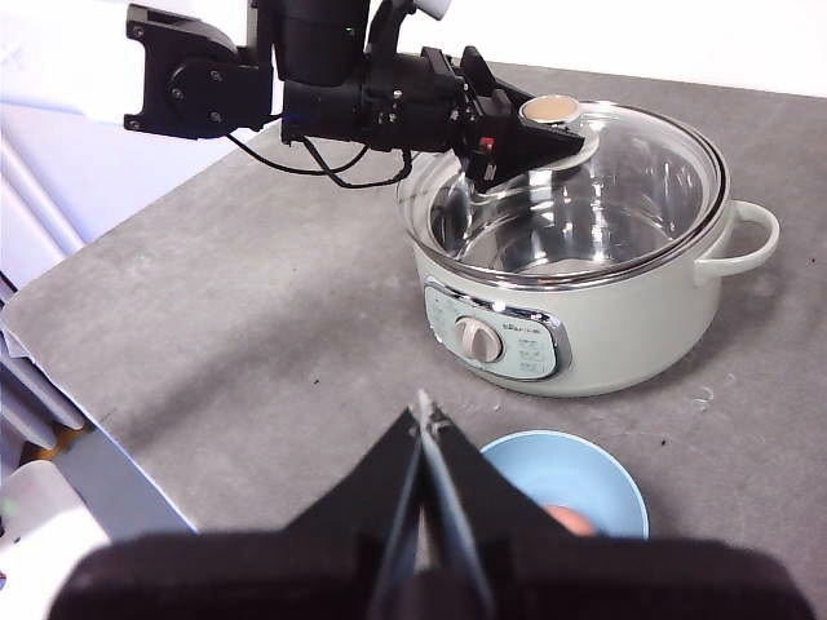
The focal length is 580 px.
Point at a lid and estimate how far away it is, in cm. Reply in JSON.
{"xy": [610, 216], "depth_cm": 52.9}
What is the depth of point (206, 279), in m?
0.701
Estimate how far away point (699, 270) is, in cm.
38.4
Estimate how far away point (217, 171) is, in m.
0.898
